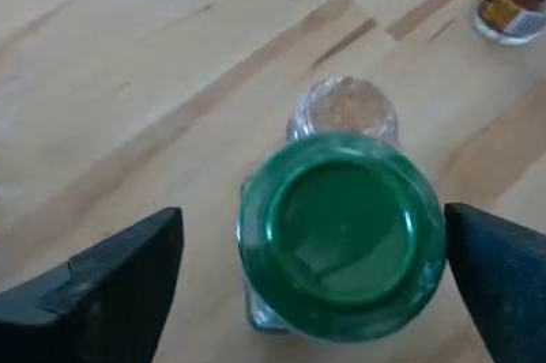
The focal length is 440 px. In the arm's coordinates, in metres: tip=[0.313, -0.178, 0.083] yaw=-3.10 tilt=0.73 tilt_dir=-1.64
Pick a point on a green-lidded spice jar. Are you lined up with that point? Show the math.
Green-lidded spice jar: pixel (341, 235)
Going straight down, the gripper lands at: (307, 224)
Error right in the picture ≈ 0.004 m
Error up in the picture ≈ -0.005 m
Picture right, in the arm's axes = (cos(yaw), sin(yaw)) = (cos(-3.10), sin(-3.10)) = (-0.999, -0.042)
Picture up, in the arm's axes = (-sin(yaw), cos(yaw)) = (0.042, -0.999)
Move = error right × picture right + error up × picture up = 0.004 × (-0.999, -0.042) + (-0.005) × (0.042, -0.999) = (-0.004, 0.005) m
New position = tip + move = (0.313, -0.178) + (-0.004, 0.005) = (0.309, -0.173) m
Distance to move = √((-0.004)² + 0.005²) = 0.006 m
Lined up (within 0.02 m)? 0.006 < 0.02, so yes
